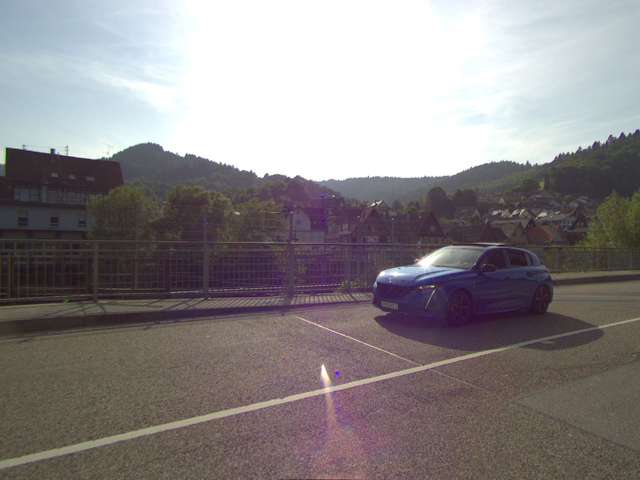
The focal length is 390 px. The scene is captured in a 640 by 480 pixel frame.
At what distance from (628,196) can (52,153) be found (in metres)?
69.7

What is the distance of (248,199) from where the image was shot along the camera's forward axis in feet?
172

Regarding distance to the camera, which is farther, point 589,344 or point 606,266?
point 606,266

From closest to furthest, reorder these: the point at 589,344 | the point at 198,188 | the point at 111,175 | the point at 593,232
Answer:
the point at 589,344
the point at 593,232
the point at 198,188
the point at 111,175

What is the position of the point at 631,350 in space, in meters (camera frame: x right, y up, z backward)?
(4.43, -1.51, -5.55)

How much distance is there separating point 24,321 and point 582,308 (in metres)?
11.1

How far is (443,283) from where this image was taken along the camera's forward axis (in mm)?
7536

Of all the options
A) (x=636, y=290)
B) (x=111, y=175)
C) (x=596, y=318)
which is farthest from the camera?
(x=111, y=175)

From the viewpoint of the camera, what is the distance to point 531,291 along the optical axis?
323 inches

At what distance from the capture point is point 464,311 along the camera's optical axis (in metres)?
7.28

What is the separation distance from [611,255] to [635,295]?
405 inches

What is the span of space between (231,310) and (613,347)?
6.46 meters

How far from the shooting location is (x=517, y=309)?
8669 mm

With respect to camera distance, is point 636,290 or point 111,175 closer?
point 636,290

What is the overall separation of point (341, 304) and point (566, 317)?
15.3ft

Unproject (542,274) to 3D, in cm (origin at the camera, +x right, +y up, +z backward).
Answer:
(479, -71, -842)

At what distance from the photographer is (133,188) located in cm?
4589

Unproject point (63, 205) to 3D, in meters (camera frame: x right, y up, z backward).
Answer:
(-34.44, 4.44, -53.21)

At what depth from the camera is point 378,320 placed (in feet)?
24.1

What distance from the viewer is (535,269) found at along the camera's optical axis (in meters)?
8.38

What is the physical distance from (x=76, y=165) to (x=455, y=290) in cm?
6822

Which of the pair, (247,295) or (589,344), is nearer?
(589,344)

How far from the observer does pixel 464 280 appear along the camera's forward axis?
7420mm
